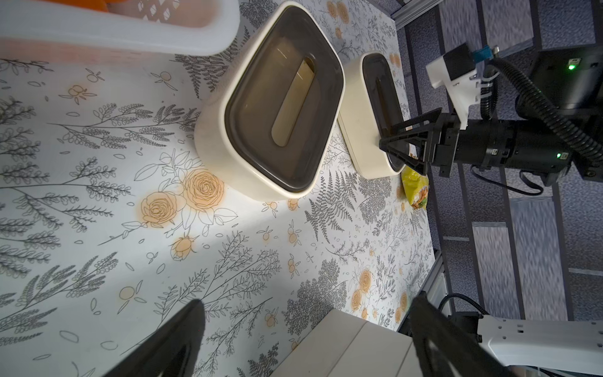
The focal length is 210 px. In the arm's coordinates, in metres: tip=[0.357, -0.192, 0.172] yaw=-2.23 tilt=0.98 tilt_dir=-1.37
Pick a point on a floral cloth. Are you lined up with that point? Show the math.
Floral cloth: pixel (128, 234)
Where the gripper would land if it went straight down: (195, 270)
Offset right in the image: about -0.053 m
Offset up in the image: about 0.031 m
Image right, in the arm's axes = (cos(yaw), sin(yaw)) = (cos(-2.23), sin(-2.23)) = (-0.612, -0.790)
Image up, in the arm's axes = (-sin(yaw), cos(yaw)) = (0.790, -0.612)
Move = offset right * image right + offset up * image up = -0.053 * (-0.612, -0.790) + 0.031 * (0.790, -0.612) = (0.057, 0.023) m
Target = tip + move = (0.357, -0.192) + (0.057, 0.023) = (0.414, -0.169) m
Length of the move = sqrt(0.057^2 + 0.023^2) = 0.061 m
Lined up (within 0.02 m)? 0.061 >= 0.02, so no
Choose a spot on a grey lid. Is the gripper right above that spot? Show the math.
Grey lid: pixel (292, 77)
Where the gripper would land if it went straight down: (195, 270)
Offset right in the image: about 0.054 m
Offset up in the image: about 0.181 m
Image right, in the arm's axes = (cos(yaw), sin(yaw)) = (cos(-2.23), sin(-2.23)) = (-0.612, -0.790)
Image up, in the arm's axes = (-sin(yaw), cos(yaw)) = (0.790, -0.612)
Move = offset right * image right + offset up * image up = 0.054 * (-0.612, -0.790) + 0.181 * (0.790, -0.612) = (0.110, -0.153) m
Target = tip + move = (0.357, -0.192) + (0.110, -0.153) = (0.467, -0.345) m
Length of the move = sqrt(0.110^2 + (-0.153)^2) = 0.188 m
Lined up (within 0.02 m)? 0.188 >= 0.02, so no
